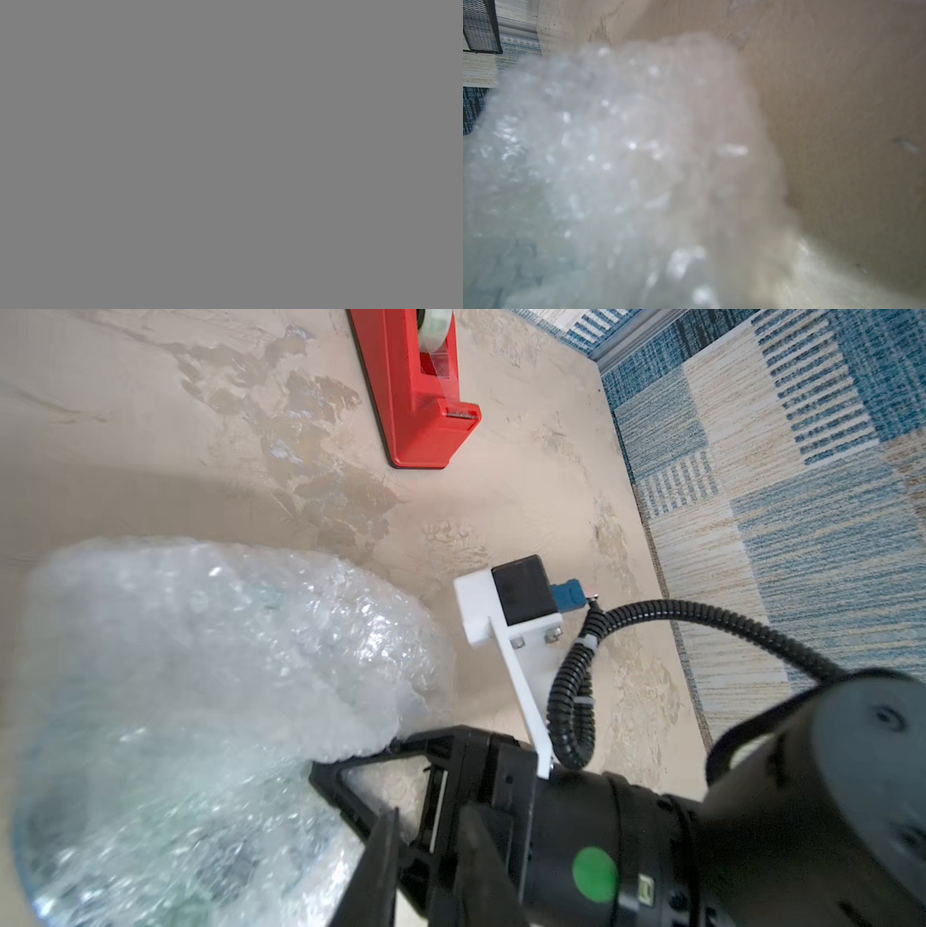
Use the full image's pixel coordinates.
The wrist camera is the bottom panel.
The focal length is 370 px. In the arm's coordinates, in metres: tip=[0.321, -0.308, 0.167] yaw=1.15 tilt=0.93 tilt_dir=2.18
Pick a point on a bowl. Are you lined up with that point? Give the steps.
Bowl: at (97, 844)
Spot straight below the gripper: (284, 746)
Offset right in the picture ~ -0.073 m
Offset up in the picture ~ -0.022 m
Picture right, in the arm's axes = (cos(yaw), sin(yaw)) = (cos(1.15), sin(1.15)) = (0.408, 0.913)
Picture up, in the arm's axes = (-sin(yaw), cos(yaw)) = (-0.913, 0.408)
Move = offset right * picture right + offset up * picture up = -0.073 * (0.408, 0.913) + (-0.022) * (-0.913, 0.408) = (-0.010, -0.076) m
New position = tip + move = (0.321, -0.308) + (-0.010, -0.076) = (0.311, -0.384) m
Length of the move = sqrt((-0.010)**2 + (-0.076)**2) = 0.077 m
Lined up (within 0.02 m)? 0.077 >= 0.02, so no
